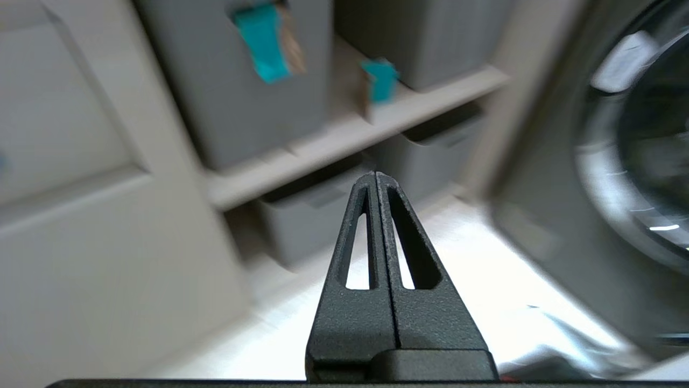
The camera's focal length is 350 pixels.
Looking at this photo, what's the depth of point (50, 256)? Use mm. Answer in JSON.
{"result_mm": 451}

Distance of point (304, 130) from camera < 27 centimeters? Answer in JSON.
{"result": false}

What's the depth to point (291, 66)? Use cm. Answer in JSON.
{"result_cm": 47.8}

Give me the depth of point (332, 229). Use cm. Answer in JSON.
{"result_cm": 89.4}

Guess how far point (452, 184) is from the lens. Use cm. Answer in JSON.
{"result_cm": 112.0}

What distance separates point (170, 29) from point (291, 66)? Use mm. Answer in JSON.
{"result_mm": 148}

